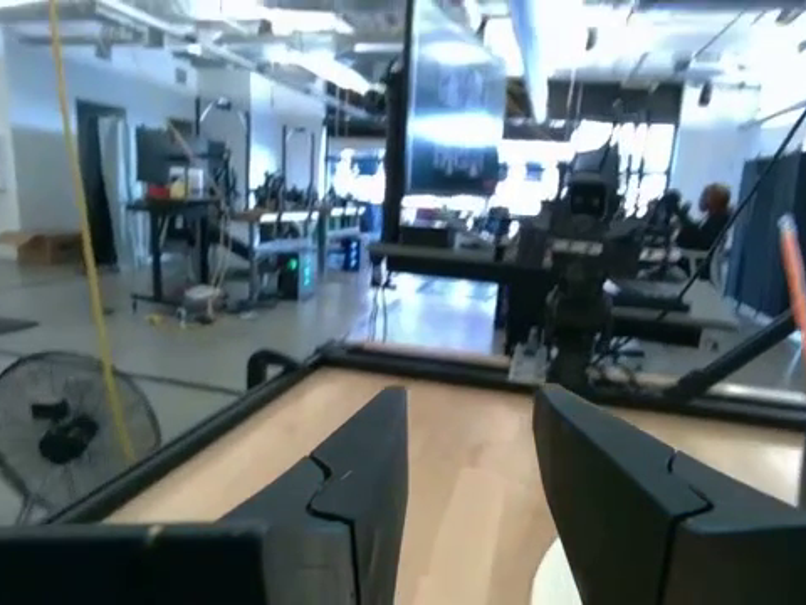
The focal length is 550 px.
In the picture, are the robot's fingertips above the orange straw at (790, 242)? no
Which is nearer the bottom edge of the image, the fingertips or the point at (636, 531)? the point at (636, 531)
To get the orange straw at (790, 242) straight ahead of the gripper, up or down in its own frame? down
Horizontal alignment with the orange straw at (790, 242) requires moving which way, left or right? right
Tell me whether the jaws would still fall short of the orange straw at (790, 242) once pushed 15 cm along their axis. yes
